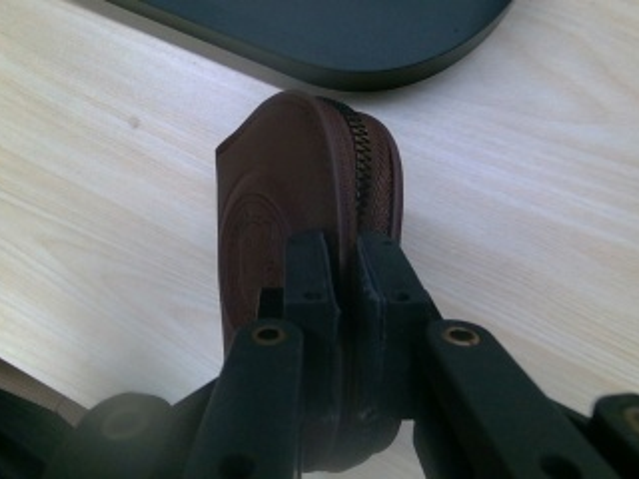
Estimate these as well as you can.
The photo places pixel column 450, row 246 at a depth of 20.3 cm.
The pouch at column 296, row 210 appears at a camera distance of 13.1 cm.
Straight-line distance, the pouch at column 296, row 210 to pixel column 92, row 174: 14.6 cm.
